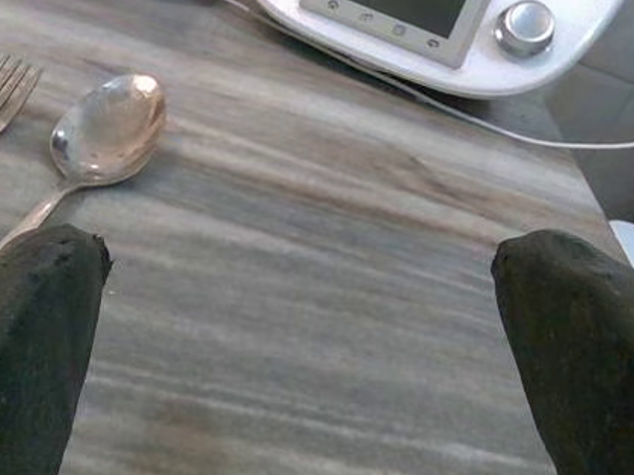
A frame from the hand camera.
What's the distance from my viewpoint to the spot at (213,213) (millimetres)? 237
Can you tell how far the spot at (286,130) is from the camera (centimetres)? 32.5
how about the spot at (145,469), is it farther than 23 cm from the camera no
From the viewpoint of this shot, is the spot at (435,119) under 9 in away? no
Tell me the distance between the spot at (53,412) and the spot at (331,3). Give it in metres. 0.412
